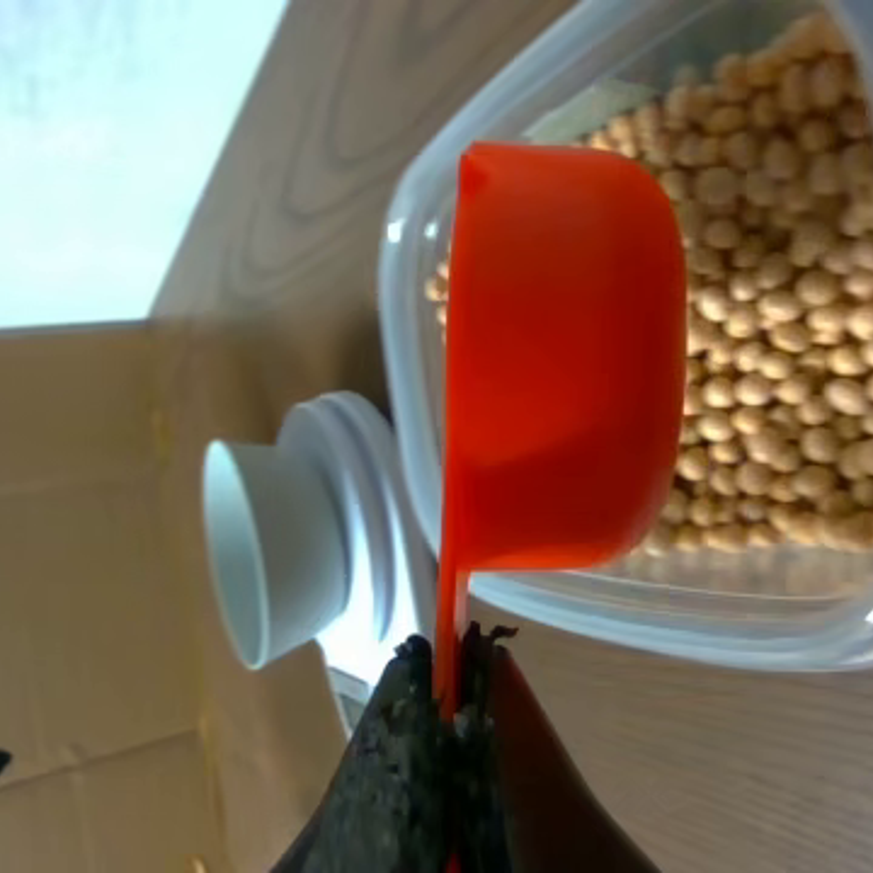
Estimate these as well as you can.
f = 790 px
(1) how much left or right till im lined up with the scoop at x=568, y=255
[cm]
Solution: Right: 1.7cm.
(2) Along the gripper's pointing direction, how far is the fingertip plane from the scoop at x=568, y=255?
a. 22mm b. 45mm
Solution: a. 22mm
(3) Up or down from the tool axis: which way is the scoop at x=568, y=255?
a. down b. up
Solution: b. up
